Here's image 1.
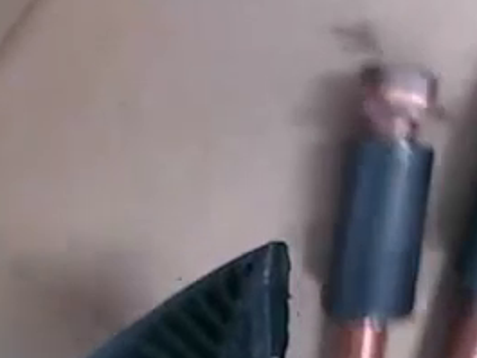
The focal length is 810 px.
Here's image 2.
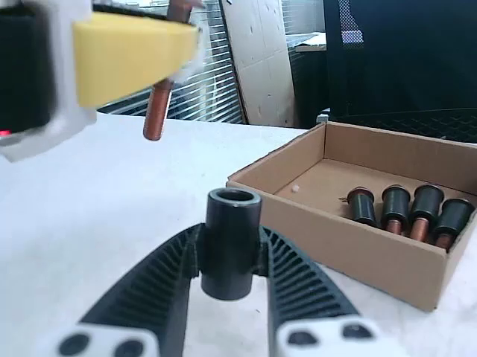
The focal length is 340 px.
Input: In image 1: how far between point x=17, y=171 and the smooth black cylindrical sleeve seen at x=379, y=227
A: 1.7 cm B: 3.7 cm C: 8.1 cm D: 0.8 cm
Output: C
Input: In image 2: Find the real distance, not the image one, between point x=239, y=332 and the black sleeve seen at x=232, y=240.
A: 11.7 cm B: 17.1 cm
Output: A
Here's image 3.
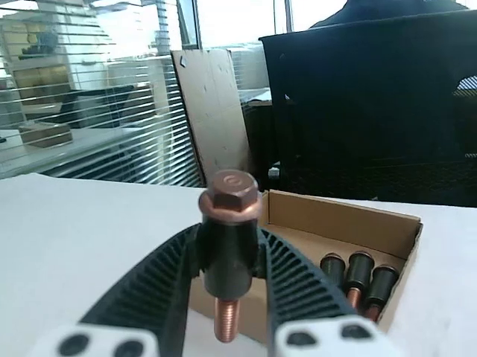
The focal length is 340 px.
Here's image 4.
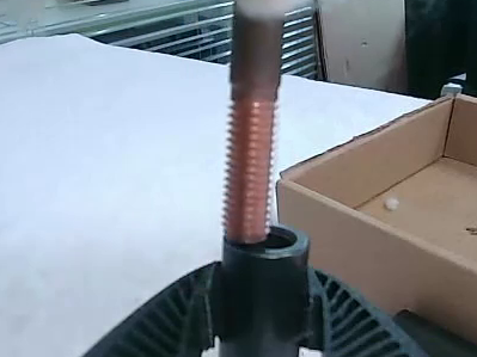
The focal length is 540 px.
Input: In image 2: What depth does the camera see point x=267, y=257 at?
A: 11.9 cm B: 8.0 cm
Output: A
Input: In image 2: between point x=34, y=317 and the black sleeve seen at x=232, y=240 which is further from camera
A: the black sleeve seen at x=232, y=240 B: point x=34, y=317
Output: B
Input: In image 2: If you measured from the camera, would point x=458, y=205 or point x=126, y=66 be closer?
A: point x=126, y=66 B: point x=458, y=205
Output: A
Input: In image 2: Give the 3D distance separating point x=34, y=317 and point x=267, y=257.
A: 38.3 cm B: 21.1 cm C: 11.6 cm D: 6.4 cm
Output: B
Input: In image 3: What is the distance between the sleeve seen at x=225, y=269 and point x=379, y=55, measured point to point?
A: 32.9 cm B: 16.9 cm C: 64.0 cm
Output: C
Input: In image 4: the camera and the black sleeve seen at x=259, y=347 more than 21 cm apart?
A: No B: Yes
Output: A
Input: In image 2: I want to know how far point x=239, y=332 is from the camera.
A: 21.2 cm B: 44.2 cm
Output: A
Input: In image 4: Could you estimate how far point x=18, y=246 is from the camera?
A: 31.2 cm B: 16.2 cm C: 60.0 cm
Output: A
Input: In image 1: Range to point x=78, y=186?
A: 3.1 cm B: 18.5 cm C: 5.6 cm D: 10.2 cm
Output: B
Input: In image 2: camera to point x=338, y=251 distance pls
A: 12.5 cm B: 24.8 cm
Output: B
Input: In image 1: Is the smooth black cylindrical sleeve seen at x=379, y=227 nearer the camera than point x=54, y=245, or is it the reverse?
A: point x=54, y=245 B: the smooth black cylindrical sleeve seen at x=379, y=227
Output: B
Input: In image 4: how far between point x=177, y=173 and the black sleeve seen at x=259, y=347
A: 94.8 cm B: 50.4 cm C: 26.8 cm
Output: C
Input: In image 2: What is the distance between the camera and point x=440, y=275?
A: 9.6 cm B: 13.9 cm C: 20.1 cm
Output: C
